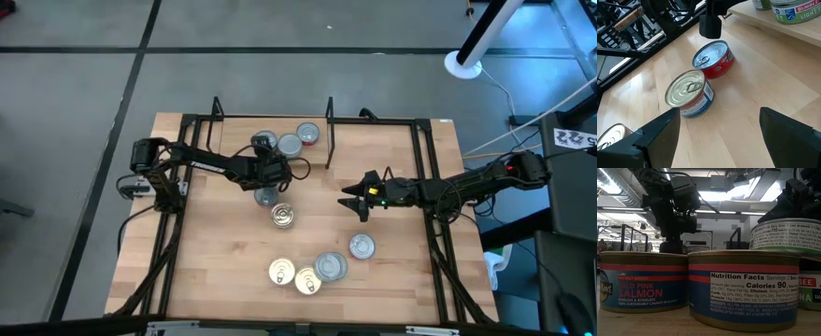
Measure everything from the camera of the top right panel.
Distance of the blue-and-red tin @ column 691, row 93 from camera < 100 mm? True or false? false
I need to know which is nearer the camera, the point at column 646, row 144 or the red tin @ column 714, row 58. point at column 646, row 144
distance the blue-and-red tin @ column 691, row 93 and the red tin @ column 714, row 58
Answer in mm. 91
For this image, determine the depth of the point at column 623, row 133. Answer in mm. 307
